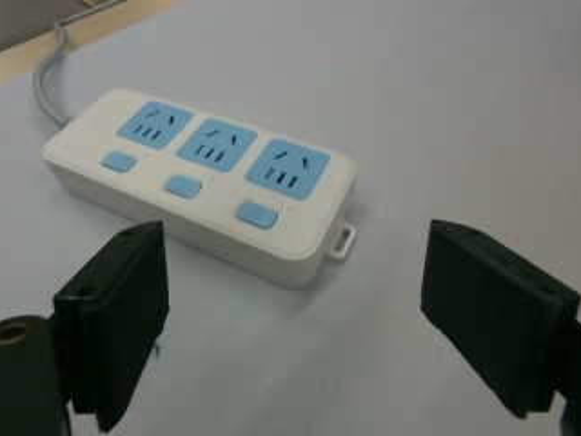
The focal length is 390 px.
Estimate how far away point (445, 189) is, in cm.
22.5
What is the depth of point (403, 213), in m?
0.22
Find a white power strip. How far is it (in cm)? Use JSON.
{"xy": [244, 189], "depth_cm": 19.3}
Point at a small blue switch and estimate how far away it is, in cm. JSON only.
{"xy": [255, 213], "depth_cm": 18.4}
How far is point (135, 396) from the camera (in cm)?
16.4
